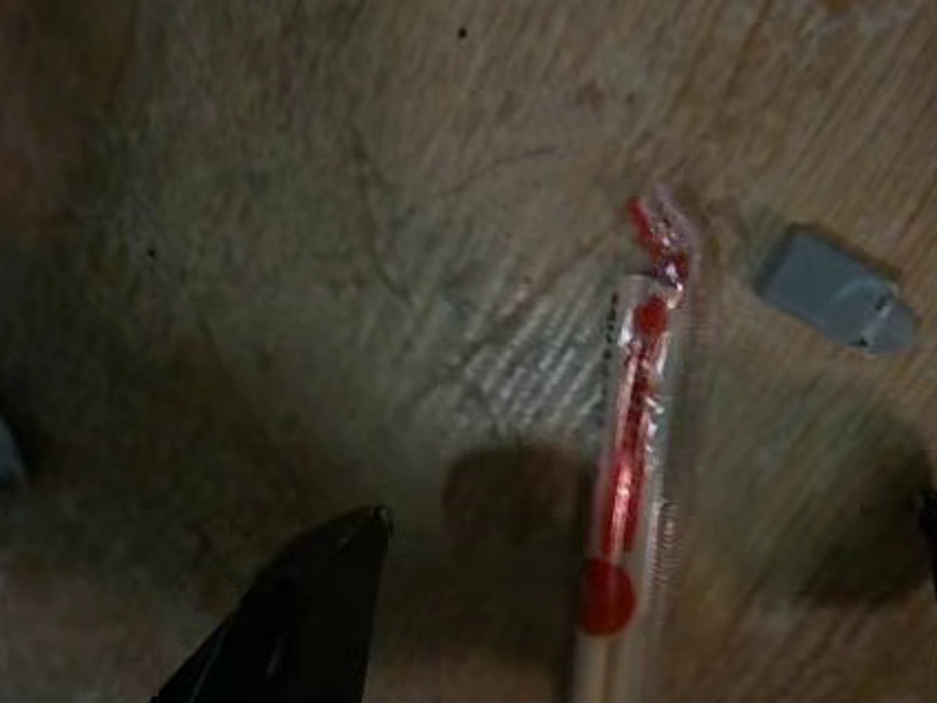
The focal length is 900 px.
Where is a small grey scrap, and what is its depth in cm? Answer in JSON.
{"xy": [814, 280], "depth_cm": 10.5}
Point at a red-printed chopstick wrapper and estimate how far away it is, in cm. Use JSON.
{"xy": [653, 325], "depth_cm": 10.7}
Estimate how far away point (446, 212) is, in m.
0.108
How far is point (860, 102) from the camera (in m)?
0.101
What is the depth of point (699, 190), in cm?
10.4
